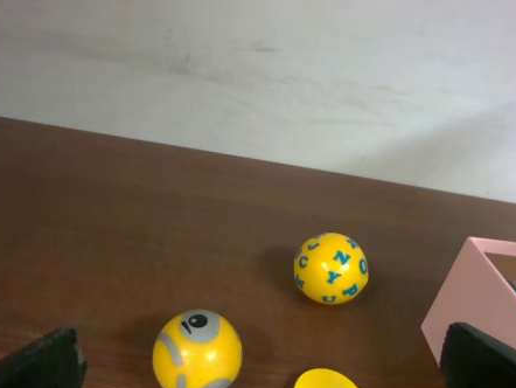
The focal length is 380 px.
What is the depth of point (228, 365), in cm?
23.6
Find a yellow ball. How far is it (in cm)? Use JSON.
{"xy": [330, 267], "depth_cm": 31.9}
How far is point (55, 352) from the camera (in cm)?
8.3
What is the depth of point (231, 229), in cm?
43.8
